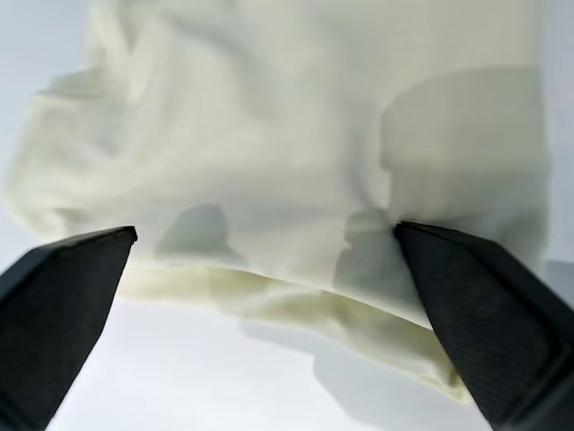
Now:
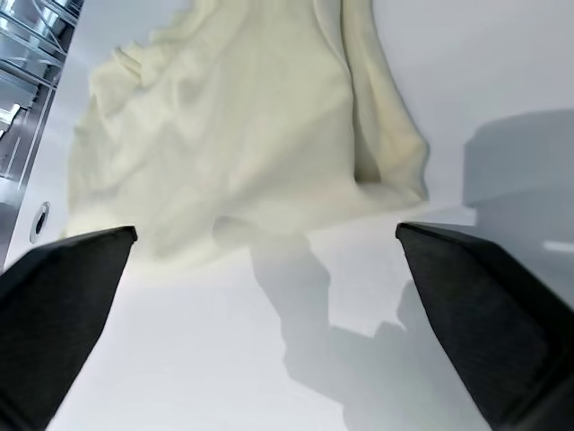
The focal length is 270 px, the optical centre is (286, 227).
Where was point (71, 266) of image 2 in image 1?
on the gripper
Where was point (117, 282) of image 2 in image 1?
on the gripper
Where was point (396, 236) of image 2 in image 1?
on the gripper
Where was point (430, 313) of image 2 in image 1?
on the gripper
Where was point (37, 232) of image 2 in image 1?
out of view
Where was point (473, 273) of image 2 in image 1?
on the gripper
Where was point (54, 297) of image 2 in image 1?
on the gripper
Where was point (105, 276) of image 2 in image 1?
on the gripper
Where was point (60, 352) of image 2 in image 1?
on the gripper
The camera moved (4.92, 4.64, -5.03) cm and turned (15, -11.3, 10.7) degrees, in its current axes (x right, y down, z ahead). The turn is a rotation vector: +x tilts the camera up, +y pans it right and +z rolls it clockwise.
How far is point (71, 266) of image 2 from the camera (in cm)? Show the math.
Match in image 1: it moves with the camera, so can't triangulate
Estimated depth ≈ 6.6 cm
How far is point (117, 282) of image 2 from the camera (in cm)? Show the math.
Match in image 1: it moves with the camera, so can't triangulate
Estimated depth ≈ 9.2 cm
